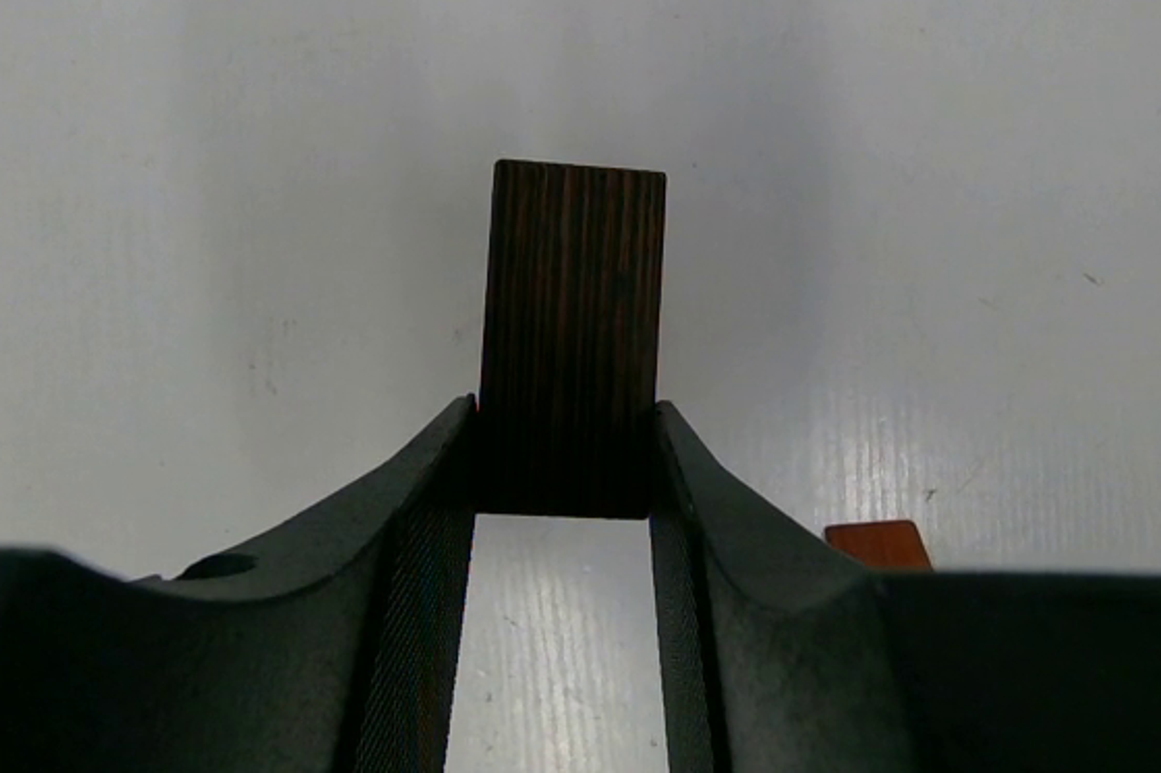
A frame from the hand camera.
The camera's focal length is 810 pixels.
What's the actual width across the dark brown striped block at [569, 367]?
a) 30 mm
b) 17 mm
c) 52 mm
a
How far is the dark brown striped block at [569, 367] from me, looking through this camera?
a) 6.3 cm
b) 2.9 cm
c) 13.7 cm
c
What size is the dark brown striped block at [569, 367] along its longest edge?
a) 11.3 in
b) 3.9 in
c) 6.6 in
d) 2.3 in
d
